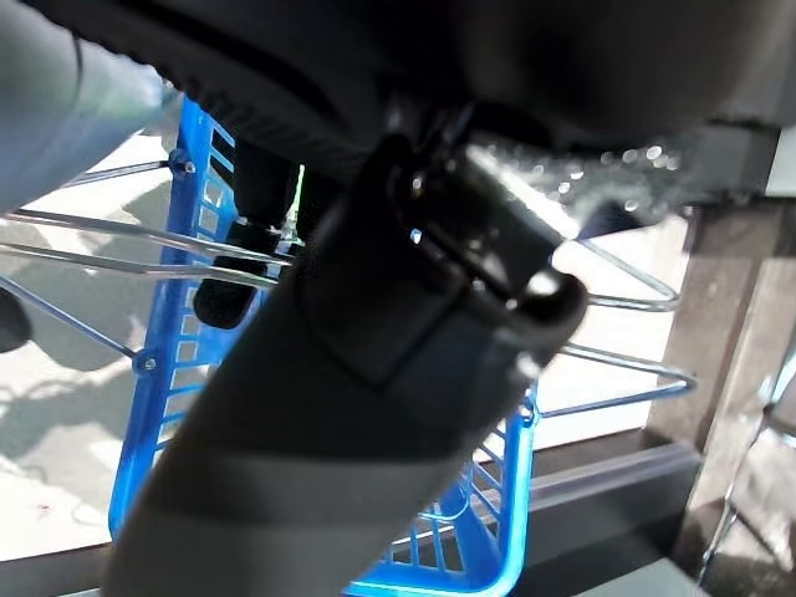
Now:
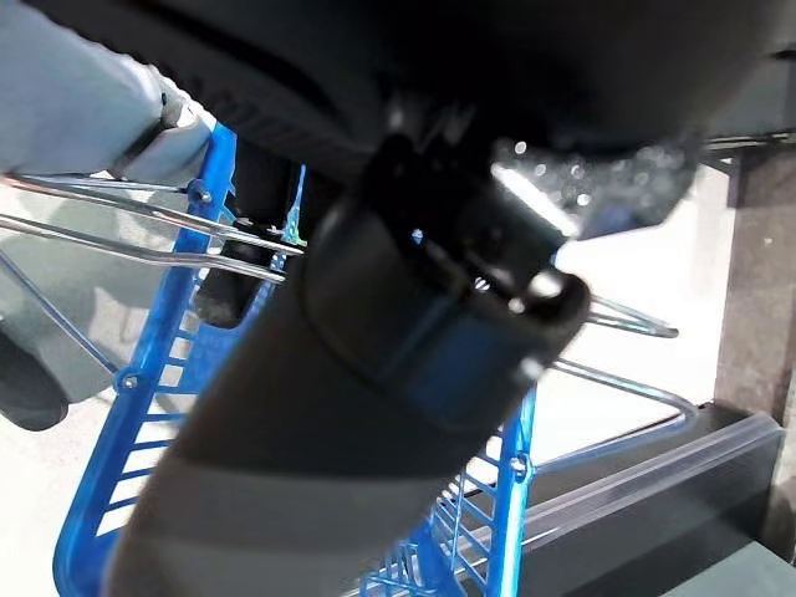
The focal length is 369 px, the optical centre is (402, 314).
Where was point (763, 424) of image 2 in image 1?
[684, 451]
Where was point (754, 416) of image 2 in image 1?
[678, 443]
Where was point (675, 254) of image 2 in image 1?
[631, 287]
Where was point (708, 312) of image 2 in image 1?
[652, 344]
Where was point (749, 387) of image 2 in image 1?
[678, 418]
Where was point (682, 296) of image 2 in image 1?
[631, 326]
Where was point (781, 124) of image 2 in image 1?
[737, 185]
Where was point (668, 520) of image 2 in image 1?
[587, 525]
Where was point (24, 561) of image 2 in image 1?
out of view
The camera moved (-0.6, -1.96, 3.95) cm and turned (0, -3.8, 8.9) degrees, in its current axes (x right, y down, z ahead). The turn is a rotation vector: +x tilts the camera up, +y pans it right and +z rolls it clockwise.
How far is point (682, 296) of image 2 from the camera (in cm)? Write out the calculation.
Match in image 1: (631, 326)
Lens distortion: small
Without the rotation = (631, 326) rotated by (0, 3.8, -8.9) degrees = (665, 287)
Parallax in x = 665 − 682 = -17 px
Pixels from centre = 665 − 402 = 263 px
Depth = (focal length × move right − pixels from centre × move ahead) / parallax = (369 × (-0.6) − 263 × 3.95) / (-17) = (-221.4 − 1038.85) / (-17) = -1260.25 / (-17) = 74.1 cm
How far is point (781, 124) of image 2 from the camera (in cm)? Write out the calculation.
Match in image 1: (737, 185)
Lens distortion: too large to triangulate
Estimated depth ≈ 52.5 cm
